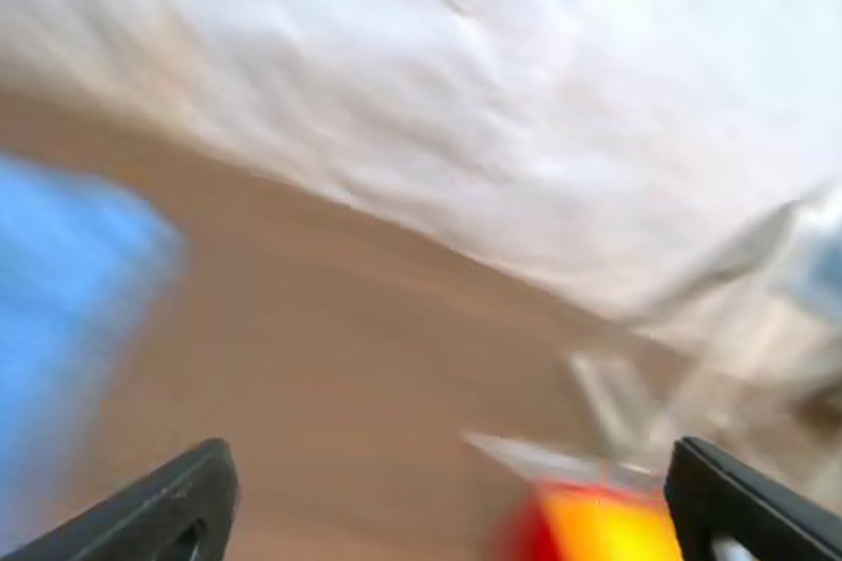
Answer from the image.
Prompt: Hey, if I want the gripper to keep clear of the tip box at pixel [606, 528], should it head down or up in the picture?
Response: up

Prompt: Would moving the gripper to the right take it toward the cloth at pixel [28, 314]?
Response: no

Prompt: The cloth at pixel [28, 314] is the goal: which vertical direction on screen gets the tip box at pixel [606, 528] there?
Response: up

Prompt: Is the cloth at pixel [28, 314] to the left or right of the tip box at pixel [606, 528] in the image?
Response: left

